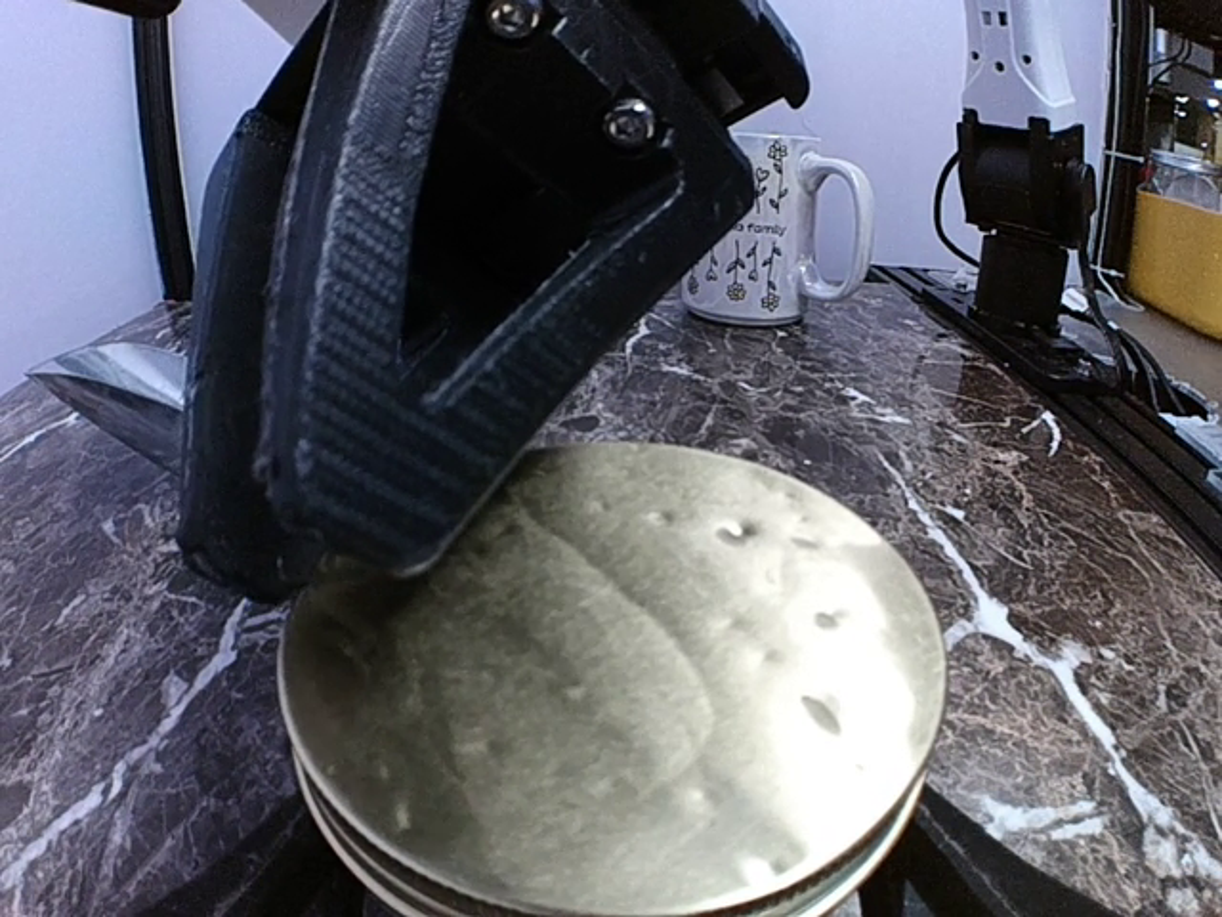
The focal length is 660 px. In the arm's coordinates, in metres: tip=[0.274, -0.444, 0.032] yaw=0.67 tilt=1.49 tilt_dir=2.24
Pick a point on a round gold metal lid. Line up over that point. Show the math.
Round gold metal lid: at (655, 698)
Spot straight below the gripper: (610, 809)
Offset right in the picture ≈ 0.006 m
Offset up in the picture ≈ -0.011 m, after correcting for the viewing angle (in raw pixels, the point is above the landing spot)
Picture right, in the arm's axes = (cos(yaw), sin(yaw)) = (cos(0.67), sin(0.67)) = (0.784, 0.621)
Picture up, in the arm's axes = (-sin(yaw), cos(yaw)) = (-0.621, 0.784)
Move = offset right · picture right + offset up · picture up = 0.006 · (0.784, 0.621) + (-0.011) · (-0.621, 0.784) = (0.012, -0.005) m
New position = tip + move = (0.274, -0.444) + (0.012, -0.005) = (0.286, -0.449) m
Length of the move = √(0.012² + (-0.005)²) = 0.013 m
Lined up to begin with (within 0.02 m)? 0.013 < 0.02, so yes
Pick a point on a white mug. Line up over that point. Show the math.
White mug: at (760, 276)
Spot straight below the gripper: (610, 809)
Offset right in the picture ≈ 0.097 m
Offset up in the picture ≈ 0.326 m
Picture right, in the arm's axes = (cos(yaw), sin(yaw)) = (cos(0.67), sin(0.67)) = (0.784, 0.621)
Picture up, in the arm's axes = (-sin(yaw), cos(yaw)) = (-0.621, 0.784)
Move = offset right · picture right + offset up · picture up = 0.097 · (0.784, 0.621) + 0.326 · (-0.621, 0.784) = (-0.126, 0.316) m
New position = tip + move = (0.274, -0.444) + (-0.126, 0.316) = (0.148, -0.128) m
Length of the move = √((-0.126)² + 0.316²) = 0.340 m
Lined up to begin with (within 0.02 m)? 0.340 ≥ 0.02, so no
